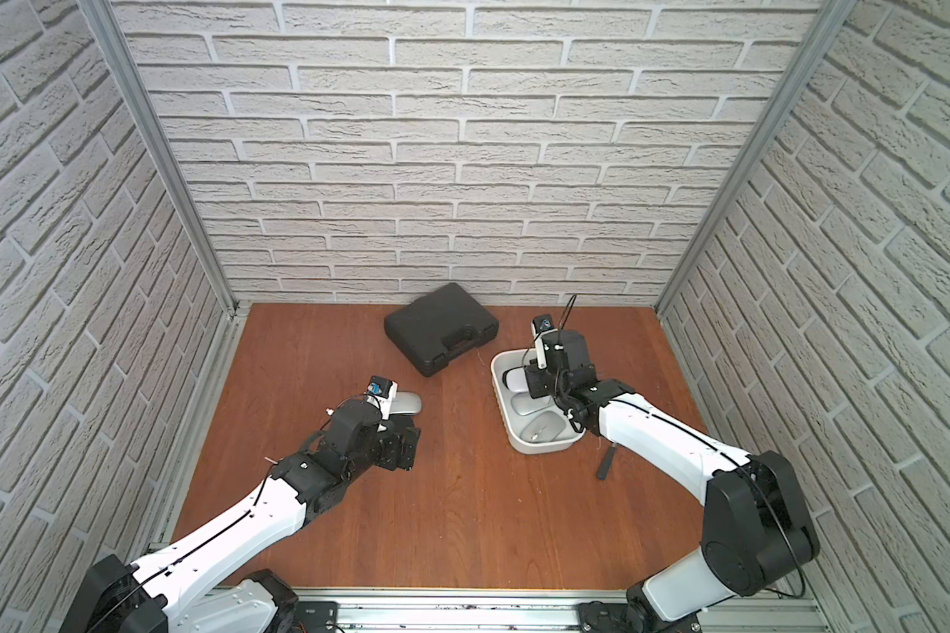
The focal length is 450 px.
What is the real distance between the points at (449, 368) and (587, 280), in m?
0.454
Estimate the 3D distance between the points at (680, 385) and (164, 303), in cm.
118.1
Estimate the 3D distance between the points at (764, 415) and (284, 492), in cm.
91.2
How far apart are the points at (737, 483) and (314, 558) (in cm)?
68.2
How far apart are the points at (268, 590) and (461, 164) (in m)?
0.859
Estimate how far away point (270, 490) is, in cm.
55.6
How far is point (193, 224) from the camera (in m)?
1.039
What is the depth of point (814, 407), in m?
0.778
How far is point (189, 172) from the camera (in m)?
0.972
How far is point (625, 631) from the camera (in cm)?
74.5
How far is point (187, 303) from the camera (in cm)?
106.5
